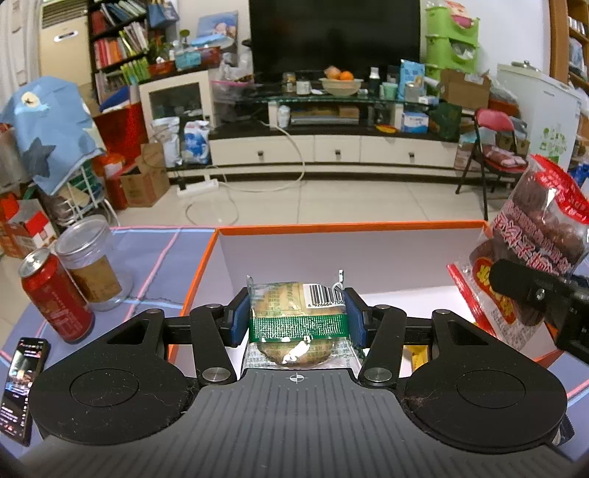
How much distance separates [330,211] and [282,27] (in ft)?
3.675

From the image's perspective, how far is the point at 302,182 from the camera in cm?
147.7

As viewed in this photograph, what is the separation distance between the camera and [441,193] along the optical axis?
136.0cm

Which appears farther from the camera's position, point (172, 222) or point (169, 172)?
point (169, 172)

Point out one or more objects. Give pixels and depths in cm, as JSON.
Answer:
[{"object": "wrapped round cake", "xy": [296, 324], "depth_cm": 12.1}, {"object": "orange-rimmed box", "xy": [331, 226], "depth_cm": 25.6}]

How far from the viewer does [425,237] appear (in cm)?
26.0

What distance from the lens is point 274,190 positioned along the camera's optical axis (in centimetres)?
141.9

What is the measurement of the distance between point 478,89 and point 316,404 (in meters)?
1.778

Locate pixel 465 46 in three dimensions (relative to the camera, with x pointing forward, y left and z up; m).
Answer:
(1.255, -1.084, 1.206)

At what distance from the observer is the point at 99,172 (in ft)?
4.092

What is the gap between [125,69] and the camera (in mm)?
1390

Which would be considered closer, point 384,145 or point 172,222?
point 172,222

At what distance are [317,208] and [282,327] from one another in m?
1.159

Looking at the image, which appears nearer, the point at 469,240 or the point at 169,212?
the point at 469,240

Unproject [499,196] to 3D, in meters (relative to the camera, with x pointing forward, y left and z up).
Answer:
(1.336, -1.202, 0.201)

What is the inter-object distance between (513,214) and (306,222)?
107.0cm

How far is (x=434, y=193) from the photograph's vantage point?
4.444 ft

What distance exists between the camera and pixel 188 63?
4.079 ft
